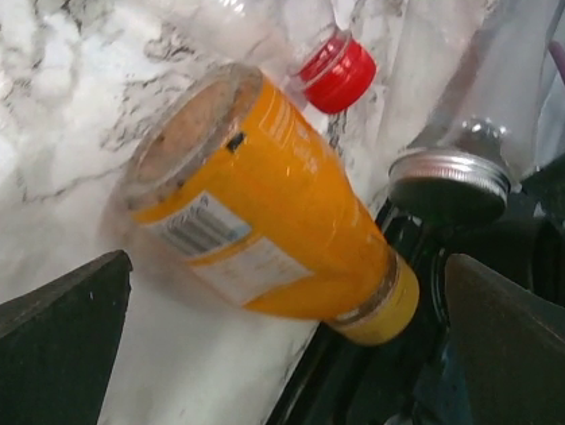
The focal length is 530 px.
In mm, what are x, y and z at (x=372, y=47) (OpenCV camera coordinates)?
(49, -89, 280)

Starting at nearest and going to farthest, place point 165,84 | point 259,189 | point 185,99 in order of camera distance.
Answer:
point 259,189, point 185,99, point 165,84

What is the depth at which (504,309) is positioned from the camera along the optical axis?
10.4cm

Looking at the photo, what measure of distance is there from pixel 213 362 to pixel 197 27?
0.13m

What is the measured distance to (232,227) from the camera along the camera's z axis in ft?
0.52

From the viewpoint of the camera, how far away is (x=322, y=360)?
8.97 inches

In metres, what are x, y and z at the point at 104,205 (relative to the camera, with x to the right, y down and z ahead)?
(-0.062, -0.002, 0.187)

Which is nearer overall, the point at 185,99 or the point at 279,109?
the point at 279,109

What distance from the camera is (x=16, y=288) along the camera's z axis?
169mm

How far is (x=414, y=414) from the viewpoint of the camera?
247mm

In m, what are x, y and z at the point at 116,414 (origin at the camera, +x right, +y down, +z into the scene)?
(-0.055, 0.067, 0.180)

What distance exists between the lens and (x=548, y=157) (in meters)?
0.36

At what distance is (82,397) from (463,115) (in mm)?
181

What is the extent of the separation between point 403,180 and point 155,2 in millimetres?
126

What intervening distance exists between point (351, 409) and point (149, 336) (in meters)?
0.09

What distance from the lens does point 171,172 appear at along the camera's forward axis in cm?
15.6

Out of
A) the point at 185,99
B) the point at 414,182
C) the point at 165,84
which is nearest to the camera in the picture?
the point at 185,99

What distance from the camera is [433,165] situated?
22.0 cm

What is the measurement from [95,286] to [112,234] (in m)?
0.06

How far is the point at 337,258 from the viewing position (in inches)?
6.84

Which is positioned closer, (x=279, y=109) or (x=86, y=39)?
(x=279, y=109)

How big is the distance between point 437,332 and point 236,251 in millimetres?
141

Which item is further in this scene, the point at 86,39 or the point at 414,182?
the point at 414,182
